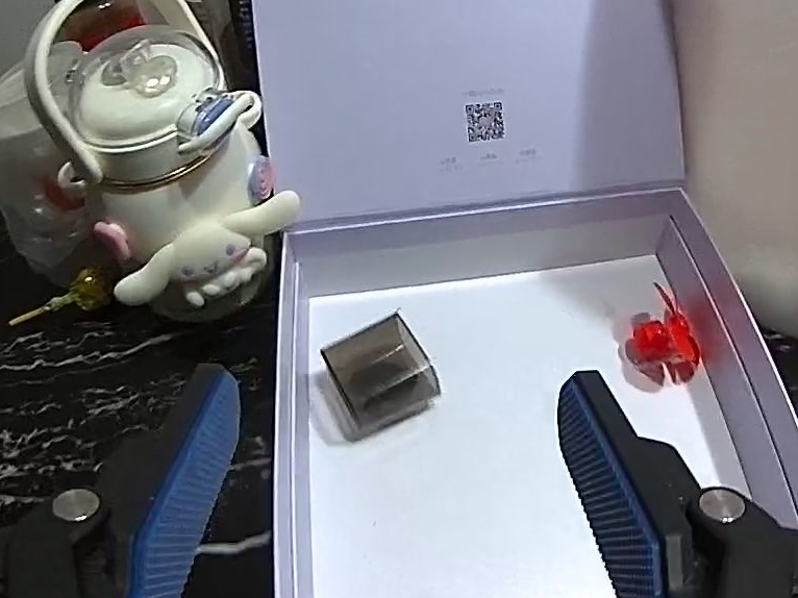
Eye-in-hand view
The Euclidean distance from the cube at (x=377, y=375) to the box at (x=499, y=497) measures 8.2 cm.
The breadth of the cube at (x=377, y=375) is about 4.6 cm.
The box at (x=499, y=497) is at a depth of 27.6 cm.
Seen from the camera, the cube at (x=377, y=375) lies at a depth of 29.1 cm.
